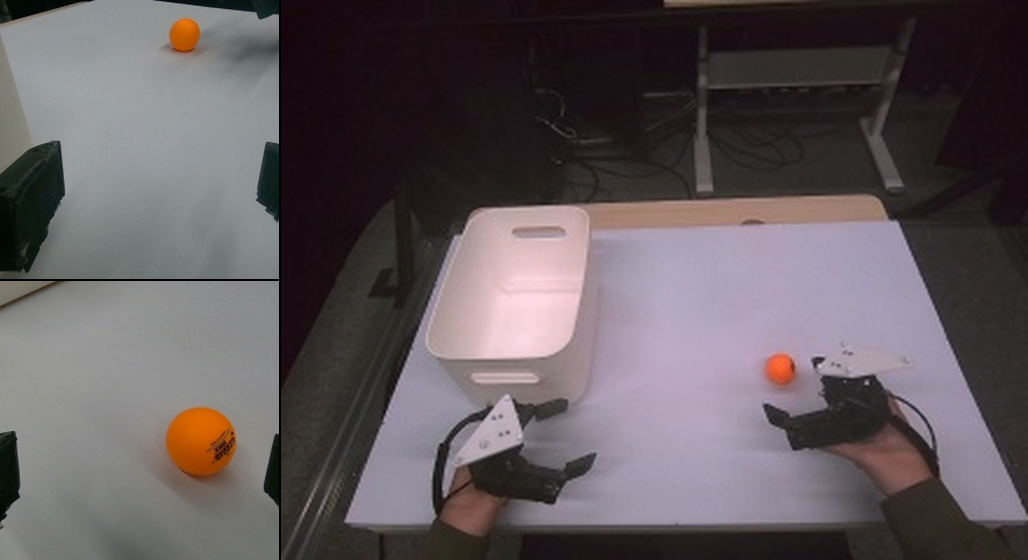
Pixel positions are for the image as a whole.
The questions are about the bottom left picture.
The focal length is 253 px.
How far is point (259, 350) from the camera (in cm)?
22.3
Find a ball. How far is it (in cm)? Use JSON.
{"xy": [201, 440], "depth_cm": 13.3}
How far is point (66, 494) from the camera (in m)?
0.152
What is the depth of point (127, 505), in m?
0.146
